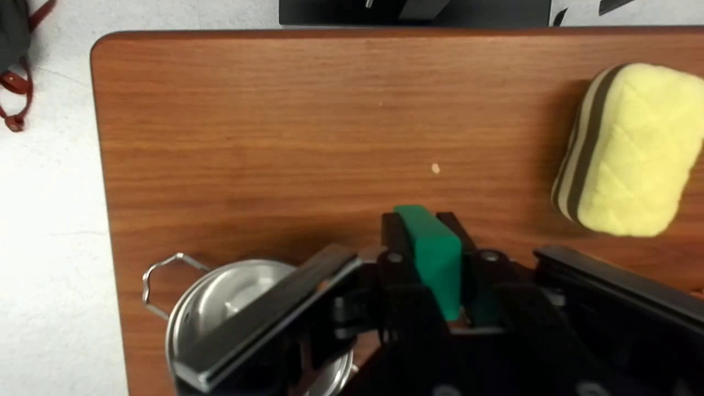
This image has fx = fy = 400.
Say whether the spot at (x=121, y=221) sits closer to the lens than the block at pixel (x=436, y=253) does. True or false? false
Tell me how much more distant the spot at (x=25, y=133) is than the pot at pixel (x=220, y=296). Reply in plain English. 0.767 m.
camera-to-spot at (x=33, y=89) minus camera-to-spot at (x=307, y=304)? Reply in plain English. My estimate is 0.855 m.
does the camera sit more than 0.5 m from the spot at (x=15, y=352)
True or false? true
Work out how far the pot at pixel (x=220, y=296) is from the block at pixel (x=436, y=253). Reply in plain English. About 0.124 m apart.
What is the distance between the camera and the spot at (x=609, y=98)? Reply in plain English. The depth is 0.192 m.
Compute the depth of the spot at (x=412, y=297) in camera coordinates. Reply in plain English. Roughly 0.101 m.
